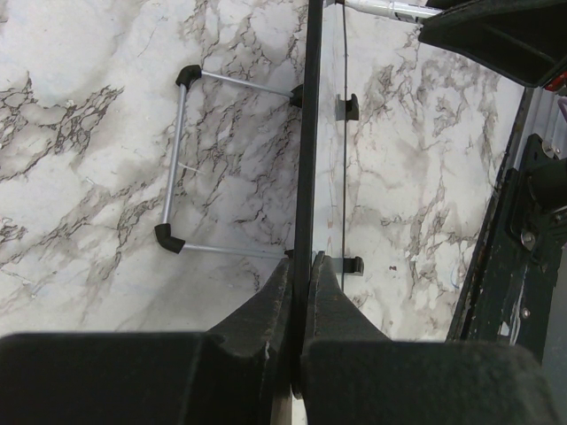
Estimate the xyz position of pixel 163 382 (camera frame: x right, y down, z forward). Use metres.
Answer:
(-0.010, 0.015, 0.034)

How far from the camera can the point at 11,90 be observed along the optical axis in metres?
0.274

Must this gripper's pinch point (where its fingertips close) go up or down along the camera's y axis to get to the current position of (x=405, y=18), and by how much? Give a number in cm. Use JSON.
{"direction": "up", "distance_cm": 13.9}

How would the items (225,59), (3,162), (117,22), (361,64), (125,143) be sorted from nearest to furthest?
1. (3,162)
2. (125,143)
3. (117,22)
4. (225,59)
5. (361,64)

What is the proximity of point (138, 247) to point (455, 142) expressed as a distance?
0.391m

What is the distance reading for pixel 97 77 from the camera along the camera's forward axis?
0.300 m

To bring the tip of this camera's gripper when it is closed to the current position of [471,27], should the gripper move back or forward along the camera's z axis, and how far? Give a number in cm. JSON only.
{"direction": "forward", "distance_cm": 6.3}

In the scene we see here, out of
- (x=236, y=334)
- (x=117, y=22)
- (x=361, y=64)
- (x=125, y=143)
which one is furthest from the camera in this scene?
(x=361, y=64)

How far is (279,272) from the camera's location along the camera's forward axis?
12.5 centimetres

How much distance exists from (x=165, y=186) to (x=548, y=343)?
0.482 m

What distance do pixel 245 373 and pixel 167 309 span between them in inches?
9.72

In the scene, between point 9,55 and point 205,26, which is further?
point 205,26

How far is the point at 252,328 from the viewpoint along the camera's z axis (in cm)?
8.1

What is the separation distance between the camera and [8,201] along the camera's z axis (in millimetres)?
257

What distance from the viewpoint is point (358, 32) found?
44.3cm

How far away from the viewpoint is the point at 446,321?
38.7cm

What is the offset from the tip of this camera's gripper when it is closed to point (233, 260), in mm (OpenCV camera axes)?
(-47, 18, 158)

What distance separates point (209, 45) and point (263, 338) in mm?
329

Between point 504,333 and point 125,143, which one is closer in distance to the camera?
point 125,143

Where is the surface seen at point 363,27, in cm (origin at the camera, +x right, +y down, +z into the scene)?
(9.6, -22.0, 44.9)

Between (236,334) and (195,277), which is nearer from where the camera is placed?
(236,334)

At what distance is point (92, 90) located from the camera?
11.67 inches

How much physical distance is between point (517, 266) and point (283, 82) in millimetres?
363

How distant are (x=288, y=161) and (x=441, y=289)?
214 mm

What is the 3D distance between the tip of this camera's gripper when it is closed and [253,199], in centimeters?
18.4

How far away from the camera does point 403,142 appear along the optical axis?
1.402 feet

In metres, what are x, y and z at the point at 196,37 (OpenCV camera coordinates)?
(-0.075, -0.153, 0.344)
